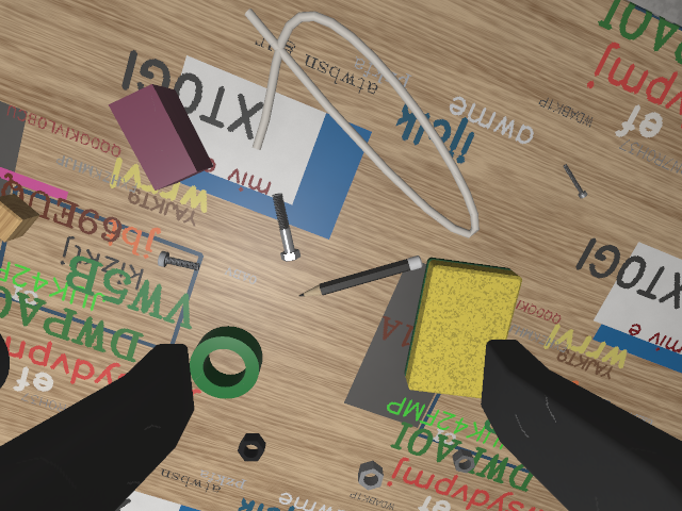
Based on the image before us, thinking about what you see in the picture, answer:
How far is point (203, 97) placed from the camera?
0.314m

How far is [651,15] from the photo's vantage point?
0.306 metres

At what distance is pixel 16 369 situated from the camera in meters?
0.365

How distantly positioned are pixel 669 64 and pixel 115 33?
14.67 inches

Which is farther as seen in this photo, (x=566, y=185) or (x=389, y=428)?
(x=389, y=428)

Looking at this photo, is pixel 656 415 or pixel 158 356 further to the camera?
pixel 656 415

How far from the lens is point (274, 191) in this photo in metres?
0.331

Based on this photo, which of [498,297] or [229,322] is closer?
[498,297]

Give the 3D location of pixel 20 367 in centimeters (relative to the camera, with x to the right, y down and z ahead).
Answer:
(-25.3, 8.9, 36.4)

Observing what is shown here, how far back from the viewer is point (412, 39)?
1.007ft

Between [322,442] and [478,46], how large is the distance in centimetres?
32.7

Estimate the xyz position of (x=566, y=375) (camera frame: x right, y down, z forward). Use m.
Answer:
(0.184, 0.098, 0.375)

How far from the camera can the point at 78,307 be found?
0.352 metres

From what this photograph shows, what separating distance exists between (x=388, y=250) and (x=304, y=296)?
0.073m

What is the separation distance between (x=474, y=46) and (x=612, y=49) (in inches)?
3.68

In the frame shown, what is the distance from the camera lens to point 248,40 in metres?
0.305

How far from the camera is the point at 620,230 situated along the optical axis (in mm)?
344
